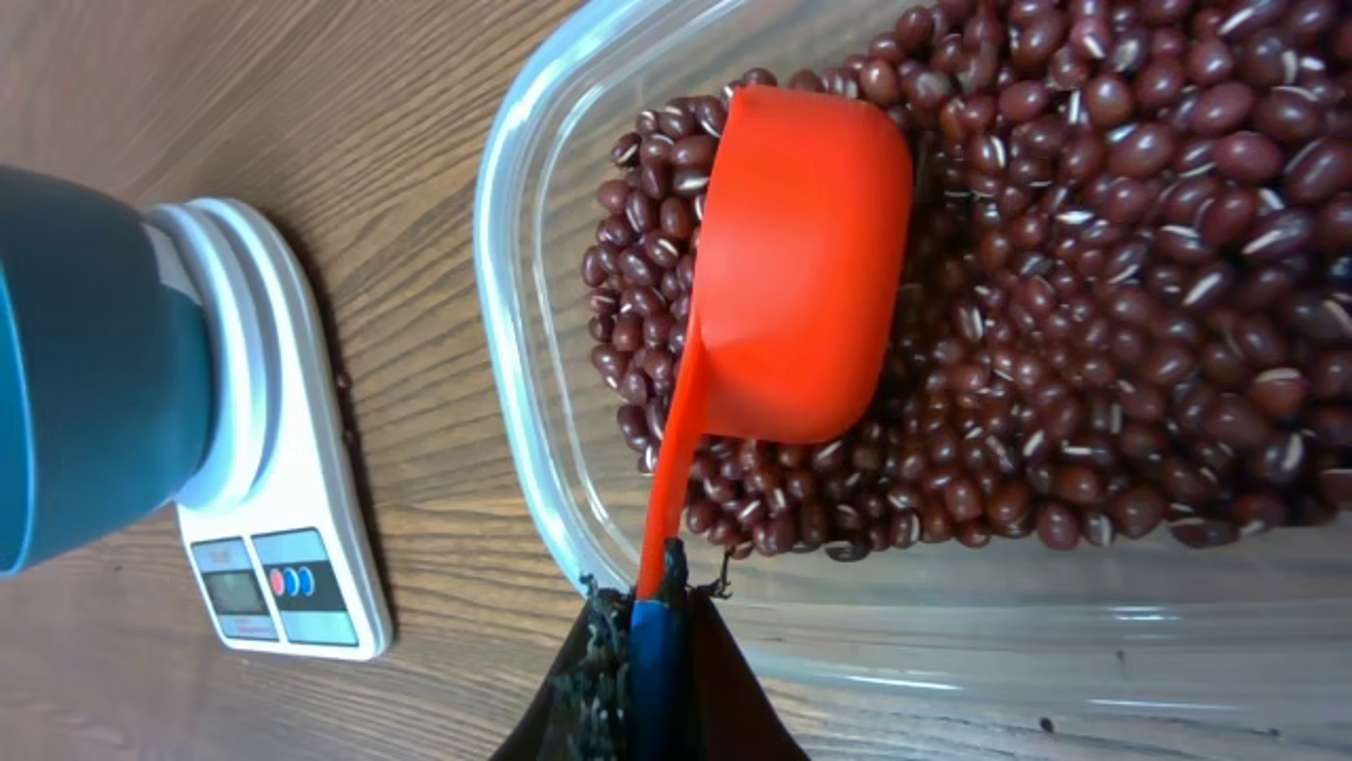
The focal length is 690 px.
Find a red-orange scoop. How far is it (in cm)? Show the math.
Position in the image: (799, 256)
Edge pixels: (687, 338), (878, 374)
Size in pixels = √((878 - 687)² + (374 - 338)²) = 194 px
True size ≈ 3.0 cm
Distance = focal length × true size / size in pixels = 690 × 3.0 / 194 = 10.7 cm
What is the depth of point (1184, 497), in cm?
9.7
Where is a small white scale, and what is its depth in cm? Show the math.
Position in the image: (269, 514)
Edge pixels: (198, 201), (304, 654)
Size in pixels = √((304 - 198)² + (654 - 201)²) = 465 px
True size ≈ 21.3 cm
Distance = focal length × true size / size in pixels = 690 × 21.3 / 465 = 31.6 cm
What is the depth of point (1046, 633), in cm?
15.3
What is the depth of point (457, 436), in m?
0.263
